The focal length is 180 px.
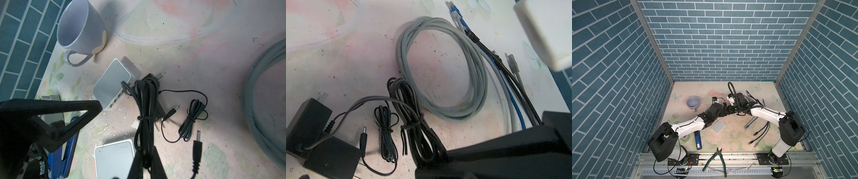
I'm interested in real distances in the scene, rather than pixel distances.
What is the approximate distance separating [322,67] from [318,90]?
0.101 ft

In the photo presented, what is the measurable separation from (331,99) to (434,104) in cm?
15.7

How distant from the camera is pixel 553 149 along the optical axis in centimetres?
11.3

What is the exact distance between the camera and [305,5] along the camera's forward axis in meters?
0.219

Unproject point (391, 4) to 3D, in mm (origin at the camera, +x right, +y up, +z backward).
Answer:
(-72, 148, -323)

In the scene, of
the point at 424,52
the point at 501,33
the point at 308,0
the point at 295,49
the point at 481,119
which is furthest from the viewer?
the point at 501,33

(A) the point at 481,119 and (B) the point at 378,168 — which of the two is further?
(A) the point at 481,119

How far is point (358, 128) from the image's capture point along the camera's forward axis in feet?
0.701

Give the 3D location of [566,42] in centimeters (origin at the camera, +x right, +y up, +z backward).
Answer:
(4.5, 1.6, -7.4)

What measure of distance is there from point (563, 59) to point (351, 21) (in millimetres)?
264

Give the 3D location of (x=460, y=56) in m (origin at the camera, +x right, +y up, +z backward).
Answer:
(0.060, 0.064, -0.391)

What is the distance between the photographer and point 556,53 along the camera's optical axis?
0.251 feet

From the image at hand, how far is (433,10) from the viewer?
0.394m

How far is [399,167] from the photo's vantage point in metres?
0.232

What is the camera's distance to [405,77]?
0.271m

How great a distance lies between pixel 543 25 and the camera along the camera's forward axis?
2.97 inches

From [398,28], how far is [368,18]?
0.056 m

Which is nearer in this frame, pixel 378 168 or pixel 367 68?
pixel 378 168

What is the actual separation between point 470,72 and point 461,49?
0.165ft

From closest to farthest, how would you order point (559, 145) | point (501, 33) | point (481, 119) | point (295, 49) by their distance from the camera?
point (559, 145) < point (295, 49) < point (481, 119) < point (501, 33)

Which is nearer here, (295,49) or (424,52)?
(295,49)

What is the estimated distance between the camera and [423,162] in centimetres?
13.1

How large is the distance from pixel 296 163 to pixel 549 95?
57.7 cm
